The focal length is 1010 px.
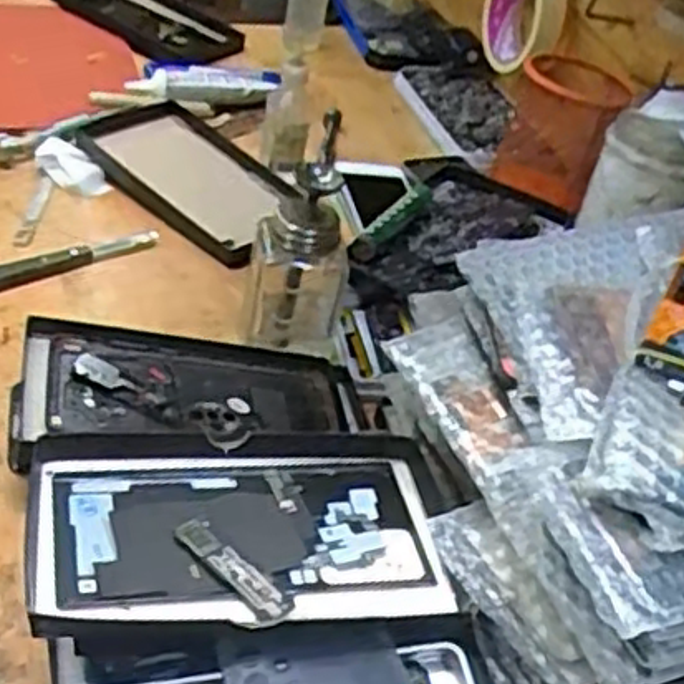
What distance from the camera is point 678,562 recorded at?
0.357 m

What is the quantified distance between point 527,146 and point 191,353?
1.331ft

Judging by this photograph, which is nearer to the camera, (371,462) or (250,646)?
(250,646)

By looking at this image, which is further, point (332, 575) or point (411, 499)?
point (411, 499)

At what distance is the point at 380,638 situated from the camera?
399mm

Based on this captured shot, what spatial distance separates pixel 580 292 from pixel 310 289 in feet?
0.596

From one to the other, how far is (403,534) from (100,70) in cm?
56.2

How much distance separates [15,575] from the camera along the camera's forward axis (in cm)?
45.1

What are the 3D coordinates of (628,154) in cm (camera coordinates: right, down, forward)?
(18.4, -11.9, 68.4)

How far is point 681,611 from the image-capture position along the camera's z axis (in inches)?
13.64

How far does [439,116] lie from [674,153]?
27.8 cm

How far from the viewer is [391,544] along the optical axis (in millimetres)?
443

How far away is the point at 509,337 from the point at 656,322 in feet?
0.190

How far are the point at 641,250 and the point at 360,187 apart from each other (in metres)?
0.376

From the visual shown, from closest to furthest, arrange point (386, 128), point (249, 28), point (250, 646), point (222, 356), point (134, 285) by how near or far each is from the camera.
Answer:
point (250, 646) → point (222, 356) → point (134, 285) → point (386, 128) → point (249, 28)

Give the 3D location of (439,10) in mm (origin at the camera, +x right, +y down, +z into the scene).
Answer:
(95, -327, 1054)

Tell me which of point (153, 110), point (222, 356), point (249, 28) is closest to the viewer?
point (222, 356)

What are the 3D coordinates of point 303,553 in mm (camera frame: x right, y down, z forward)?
(-16, 91, 428)

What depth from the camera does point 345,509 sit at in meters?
0.457

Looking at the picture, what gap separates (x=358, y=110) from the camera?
0.914 metres

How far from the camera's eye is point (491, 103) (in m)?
0.925

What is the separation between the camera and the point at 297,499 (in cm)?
45.9

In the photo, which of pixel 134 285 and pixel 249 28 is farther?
pixel 249 28
